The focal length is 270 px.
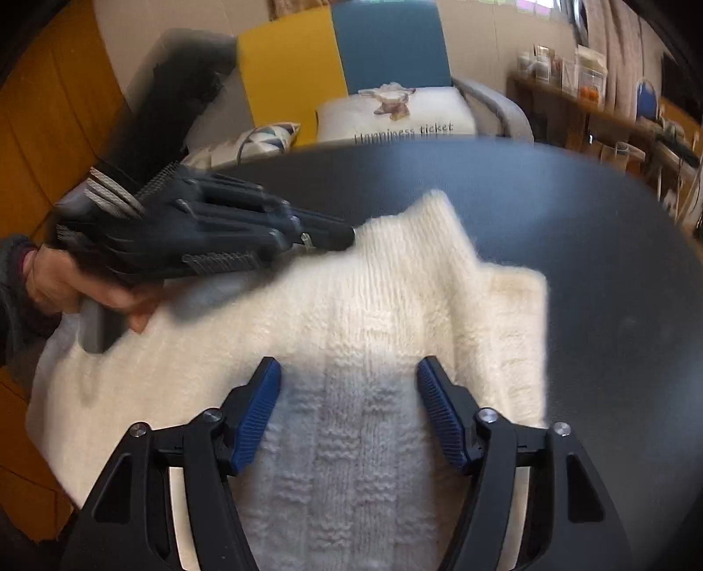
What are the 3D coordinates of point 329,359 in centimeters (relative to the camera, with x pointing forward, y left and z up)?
(13.0, 1.0, -3.2)

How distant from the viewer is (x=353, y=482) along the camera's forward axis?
0.093 m

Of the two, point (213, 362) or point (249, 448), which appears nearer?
point (249, 448)

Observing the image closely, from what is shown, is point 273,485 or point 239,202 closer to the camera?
point 273,485

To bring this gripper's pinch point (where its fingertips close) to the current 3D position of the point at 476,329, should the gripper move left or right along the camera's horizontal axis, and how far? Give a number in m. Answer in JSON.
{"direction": "right", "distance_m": 0.060}

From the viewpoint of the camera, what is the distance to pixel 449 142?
1.002 feet

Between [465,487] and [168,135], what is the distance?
0.186 m

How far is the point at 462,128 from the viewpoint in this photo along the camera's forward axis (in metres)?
0.635

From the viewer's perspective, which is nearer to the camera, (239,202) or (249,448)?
(249,448)

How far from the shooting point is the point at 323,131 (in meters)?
0.763

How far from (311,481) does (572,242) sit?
0.811 ft

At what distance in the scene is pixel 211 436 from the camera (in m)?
0.067

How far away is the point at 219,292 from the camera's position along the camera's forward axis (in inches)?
6.77

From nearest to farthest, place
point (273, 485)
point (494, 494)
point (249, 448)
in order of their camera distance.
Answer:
point (494, 494) → point (249, 448) → point (273, 485)

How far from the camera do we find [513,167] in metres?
0.247

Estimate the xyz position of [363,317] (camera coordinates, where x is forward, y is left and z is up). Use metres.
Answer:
(0.142, -0.008, -0.013)

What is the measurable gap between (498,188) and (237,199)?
0.768 feet

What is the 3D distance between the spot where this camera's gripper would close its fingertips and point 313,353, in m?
0.020

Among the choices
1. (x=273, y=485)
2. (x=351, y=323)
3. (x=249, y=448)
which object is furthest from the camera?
(x=351, y=323)

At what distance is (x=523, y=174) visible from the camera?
23.7cm

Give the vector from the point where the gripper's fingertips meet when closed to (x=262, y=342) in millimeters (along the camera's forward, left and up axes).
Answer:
(15, 49, 9)

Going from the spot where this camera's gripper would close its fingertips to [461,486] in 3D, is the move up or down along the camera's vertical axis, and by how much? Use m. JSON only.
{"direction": "down", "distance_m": 0.042}

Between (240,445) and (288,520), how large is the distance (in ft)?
0.178

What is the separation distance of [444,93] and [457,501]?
1007mm

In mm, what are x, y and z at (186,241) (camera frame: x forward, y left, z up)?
(118, 83, 26)

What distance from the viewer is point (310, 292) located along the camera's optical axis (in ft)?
0.526

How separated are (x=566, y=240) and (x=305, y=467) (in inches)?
9.53
